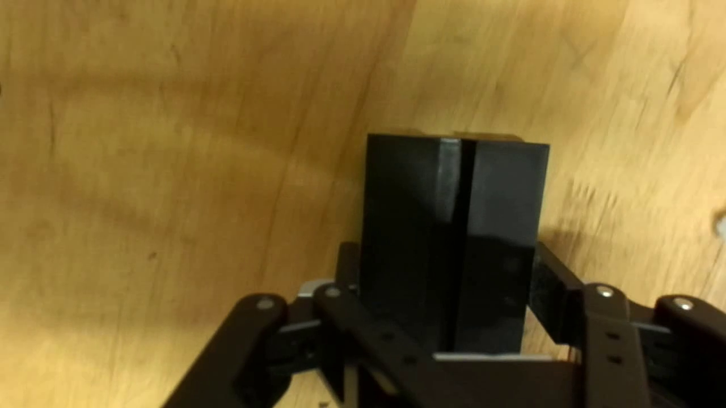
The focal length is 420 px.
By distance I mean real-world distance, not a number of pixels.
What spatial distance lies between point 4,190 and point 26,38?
0.191 ft

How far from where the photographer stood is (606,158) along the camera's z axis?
0.166 meters

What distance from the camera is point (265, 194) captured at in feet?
0.539

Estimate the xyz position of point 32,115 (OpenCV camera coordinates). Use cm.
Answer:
(-12.5, -3.4, 15.6)

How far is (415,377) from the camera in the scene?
8.1 cm

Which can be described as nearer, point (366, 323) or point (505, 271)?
point (366, 323)

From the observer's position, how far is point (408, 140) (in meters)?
0.148

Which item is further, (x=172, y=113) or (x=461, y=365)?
(x=172, y=113)

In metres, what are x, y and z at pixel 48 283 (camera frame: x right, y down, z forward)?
(-0.128, 0.031, 0.168)

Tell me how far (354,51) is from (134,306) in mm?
135

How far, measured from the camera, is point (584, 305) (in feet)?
0.374

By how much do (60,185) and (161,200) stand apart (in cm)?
3.8

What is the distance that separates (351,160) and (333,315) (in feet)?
0.235

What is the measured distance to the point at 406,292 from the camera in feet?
0.517

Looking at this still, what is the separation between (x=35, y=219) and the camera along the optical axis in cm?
16.3

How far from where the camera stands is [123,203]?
16.3cm

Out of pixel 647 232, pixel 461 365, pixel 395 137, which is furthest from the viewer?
pixel 647 232

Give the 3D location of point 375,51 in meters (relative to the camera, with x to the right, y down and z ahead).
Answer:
(0.004, -0.058, 0.156)

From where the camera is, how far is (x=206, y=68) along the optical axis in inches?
6.10

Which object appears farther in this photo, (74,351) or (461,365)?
(74,351)

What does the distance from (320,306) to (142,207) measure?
0.094 m

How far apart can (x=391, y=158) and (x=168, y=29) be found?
94mm

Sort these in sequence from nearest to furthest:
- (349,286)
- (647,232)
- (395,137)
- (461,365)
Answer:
(461,365) → (349,286) → (395,137) → (647,232)
